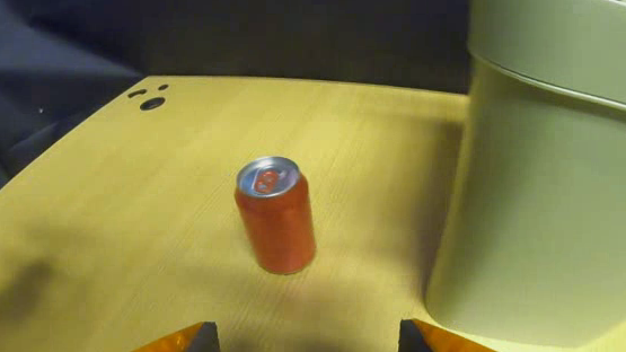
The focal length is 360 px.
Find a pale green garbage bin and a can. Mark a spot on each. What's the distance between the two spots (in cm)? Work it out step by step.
Pale green garbage bin: pixel (565, 159), depth ≈ 13.0 cm
Can: pixel (274, 204), depth ≈ 27.9 cm
Difference in the image plane ≈ 14.2 cm
Depth difference = 27.9 - 13.0 = 14.9 cm
Total distance = √(difference in the image plane² + depth difference²) = √(14.2² + 14.9²) = 20.6 cm
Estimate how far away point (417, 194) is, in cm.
40.5
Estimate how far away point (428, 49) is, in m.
0.510
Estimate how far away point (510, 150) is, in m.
0.146
